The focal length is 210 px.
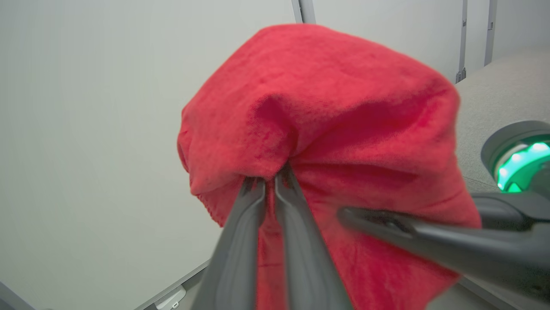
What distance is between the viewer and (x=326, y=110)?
7.5 cm

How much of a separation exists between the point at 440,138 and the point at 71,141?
637 millimetres

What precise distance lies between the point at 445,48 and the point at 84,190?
1.671 m

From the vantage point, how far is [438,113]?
0.072m

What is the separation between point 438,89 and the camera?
0.073 meters

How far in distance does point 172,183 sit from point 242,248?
0.602m

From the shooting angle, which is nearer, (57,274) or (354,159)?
(354,159)

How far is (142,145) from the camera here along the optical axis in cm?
52.6

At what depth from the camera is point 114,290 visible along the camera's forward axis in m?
0.571

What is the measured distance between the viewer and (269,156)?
0.272ft

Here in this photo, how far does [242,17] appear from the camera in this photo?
0.571 meters

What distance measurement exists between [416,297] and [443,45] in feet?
4.820

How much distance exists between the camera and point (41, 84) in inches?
15.82

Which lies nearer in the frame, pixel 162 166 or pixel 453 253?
pixel 453 253

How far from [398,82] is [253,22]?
0.624 meters

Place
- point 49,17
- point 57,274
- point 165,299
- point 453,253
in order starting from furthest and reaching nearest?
point 165,299 > point 57,274 > point 49,17 > point 453,253

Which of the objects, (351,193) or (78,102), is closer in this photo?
(351,193)

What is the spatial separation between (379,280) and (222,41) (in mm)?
616

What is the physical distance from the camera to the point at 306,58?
0.083 metres

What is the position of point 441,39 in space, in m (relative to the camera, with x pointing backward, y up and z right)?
(-1.089, 0.588, 0.890)

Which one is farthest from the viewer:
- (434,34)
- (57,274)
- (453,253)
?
(434,34)

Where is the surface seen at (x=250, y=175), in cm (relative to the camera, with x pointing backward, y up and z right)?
(-8.4, -1.1, -1.0)

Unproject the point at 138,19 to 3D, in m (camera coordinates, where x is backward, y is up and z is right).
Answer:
(-0.458, 0.293, -0.309)
